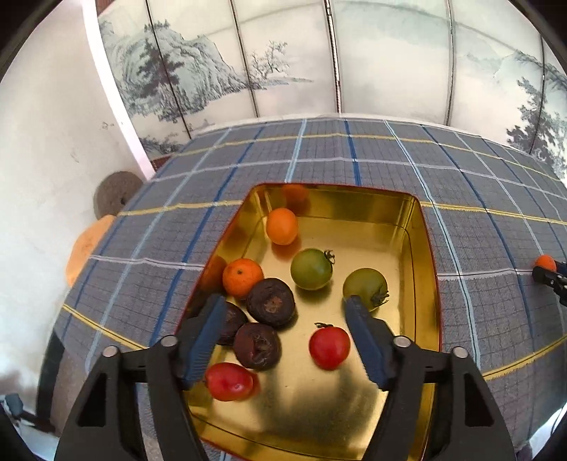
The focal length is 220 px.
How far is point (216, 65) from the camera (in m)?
0.837
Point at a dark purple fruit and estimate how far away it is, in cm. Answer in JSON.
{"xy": [235, 319], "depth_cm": 16.2}
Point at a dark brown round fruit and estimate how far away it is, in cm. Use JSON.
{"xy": [257, 344], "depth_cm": 14.2}
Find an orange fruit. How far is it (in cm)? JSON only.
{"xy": [282, 226], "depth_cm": 21.4}
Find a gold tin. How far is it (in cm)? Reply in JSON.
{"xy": [308, 412], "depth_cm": 12.5}
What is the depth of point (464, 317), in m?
0.142
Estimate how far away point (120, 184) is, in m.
1.199
